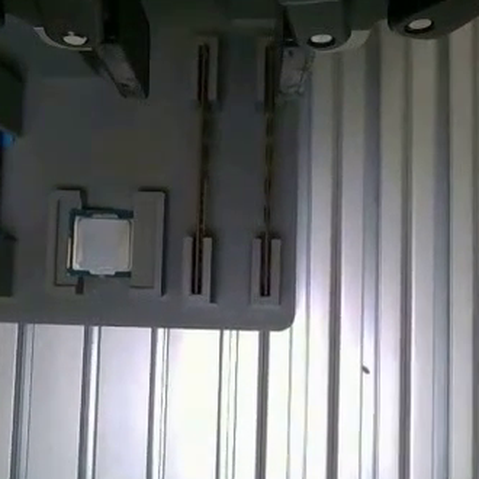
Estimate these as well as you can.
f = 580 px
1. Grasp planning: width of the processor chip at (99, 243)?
1.3 inches.
